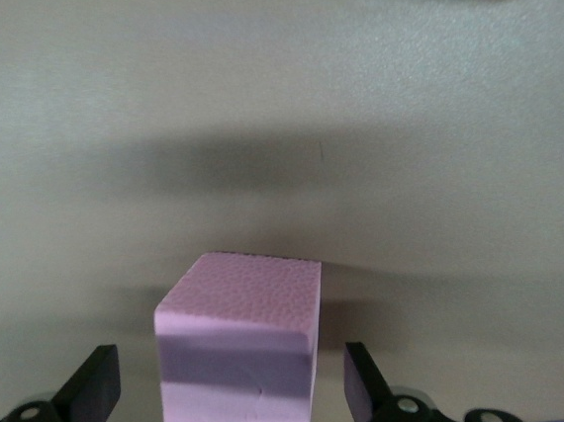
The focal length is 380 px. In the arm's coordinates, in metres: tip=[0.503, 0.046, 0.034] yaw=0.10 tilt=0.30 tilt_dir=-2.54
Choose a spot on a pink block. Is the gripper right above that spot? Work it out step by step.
Pink block: pixel (236, 325)
Spot straight below the gripper: (232, 348)
Offset right in the image ≈ 0.011 m
Offset up in the image ≈ 0.027 m
Image right, in the arm's axes = (cos(yaw), sin(yaw)) = (cos(0.10), sin(0.10)) = (0.995, 0.100)
Image up, in the arm's axes = (-sin(yaw), cos(yaw)) = (-0.100, 0.995)
Move = offset right * image right + offset up * image up = 0.011 * (0.995, 0.100) + 0.027 * (-0.100, 0.995) = (0.008, 0.028) m
Goal = tip + move = (0.503, 0.046) + (0.008, 0.028) = (0.511, 0.074) m
Distance to move = sqrt(0.008^2 + 0.028^2) = 0.029 m
Lined up (within 0.02 m)? 0.029 >= 0.02, so no
